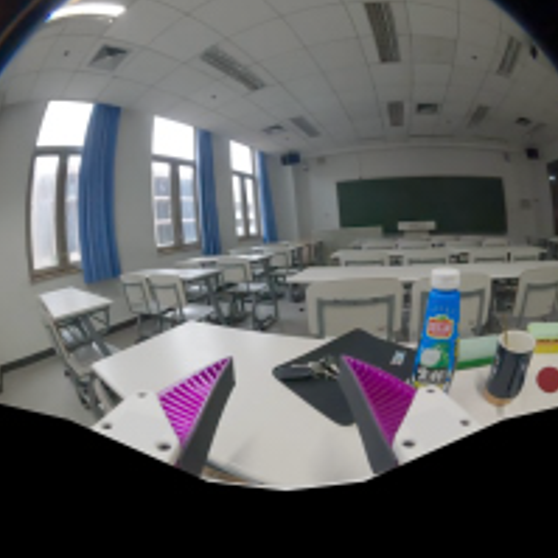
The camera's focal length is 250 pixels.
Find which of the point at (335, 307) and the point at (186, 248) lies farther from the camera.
The point at (186, 248) is the more distant one.

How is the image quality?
The photo is low-resolution and a bit soft, with overexposed windows and wide-angle distortion.

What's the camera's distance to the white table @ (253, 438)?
I'd say 30 centimetres.

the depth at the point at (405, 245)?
Estimated at 279 centimetres.

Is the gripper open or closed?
It's open.

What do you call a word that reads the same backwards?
A palindrome

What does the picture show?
A gripper with purple-lined fingers is held over a white table with a dark mat, a blue bottle and other items, in a classroom with rows of desks.

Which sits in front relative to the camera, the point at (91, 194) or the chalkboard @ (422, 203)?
It looks like the point at (91, 194) is nearer.

